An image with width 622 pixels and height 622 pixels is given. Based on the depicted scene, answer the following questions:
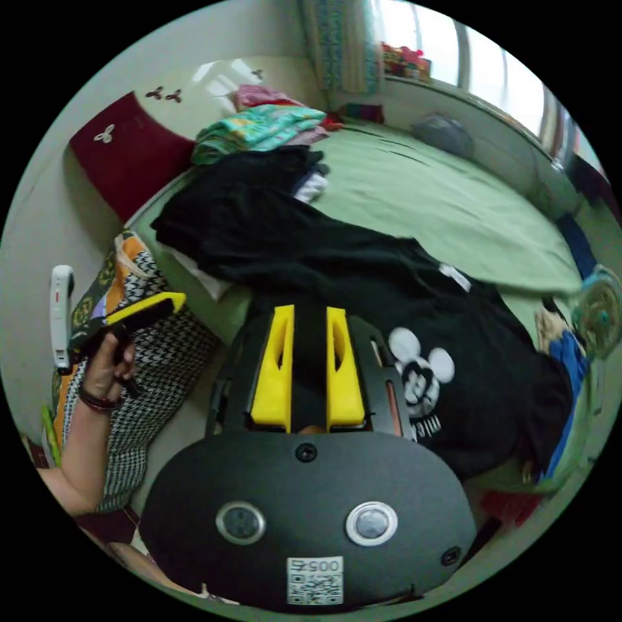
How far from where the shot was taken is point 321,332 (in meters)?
0.271

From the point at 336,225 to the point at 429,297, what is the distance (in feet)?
0.721

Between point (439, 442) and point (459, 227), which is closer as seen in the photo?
point (439, 442)

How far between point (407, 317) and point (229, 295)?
319 millimetres

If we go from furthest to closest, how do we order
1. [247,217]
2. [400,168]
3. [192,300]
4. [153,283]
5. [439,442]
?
1. [400,168]
2. [153,283]
3. [192,300]
4. [247,217]
5. [439,442]

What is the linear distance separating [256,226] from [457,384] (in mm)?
446

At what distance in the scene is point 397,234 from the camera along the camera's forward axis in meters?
0.331

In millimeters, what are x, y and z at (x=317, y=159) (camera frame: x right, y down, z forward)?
(8, -383, 353)

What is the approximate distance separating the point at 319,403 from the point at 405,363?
0.451 feet

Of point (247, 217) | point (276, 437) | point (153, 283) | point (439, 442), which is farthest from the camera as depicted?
point (153, 283)

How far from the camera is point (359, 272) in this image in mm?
300

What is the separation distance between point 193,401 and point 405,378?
89.7cm

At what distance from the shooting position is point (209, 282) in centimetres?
31.7

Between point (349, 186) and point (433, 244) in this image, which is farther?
point (349, 186)

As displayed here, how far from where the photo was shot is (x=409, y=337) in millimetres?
250

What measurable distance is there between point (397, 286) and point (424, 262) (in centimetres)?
7.9

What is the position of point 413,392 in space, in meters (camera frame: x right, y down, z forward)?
(0.141, 0.109, 0.219)

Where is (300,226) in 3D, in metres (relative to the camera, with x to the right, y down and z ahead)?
(-0.025, -0.171, 0.327)

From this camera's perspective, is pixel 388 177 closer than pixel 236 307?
No

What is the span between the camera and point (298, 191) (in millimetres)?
345

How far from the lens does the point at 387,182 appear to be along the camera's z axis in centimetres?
41.5

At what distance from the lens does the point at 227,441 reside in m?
0.045

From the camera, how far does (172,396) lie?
0.590 meters
